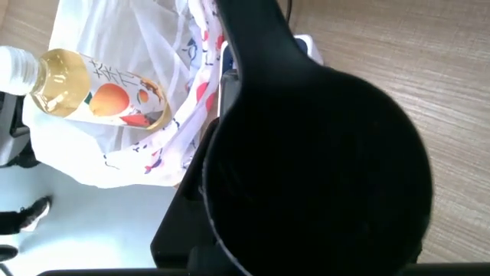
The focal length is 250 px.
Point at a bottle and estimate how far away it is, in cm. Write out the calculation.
Location: (80, 90)
Edges: (76, 120), (91, 58)
Apparent size = √((91 - 76)² + (120 - 58)²) = 64 px
Physical size ≈ 6.7 cm
Depth = focal length · physical size / apparent size = 250 · 6.7 / 64 = 26.2 cm
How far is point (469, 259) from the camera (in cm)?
21.4
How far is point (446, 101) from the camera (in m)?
0.23
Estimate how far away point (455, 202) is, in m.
0.22
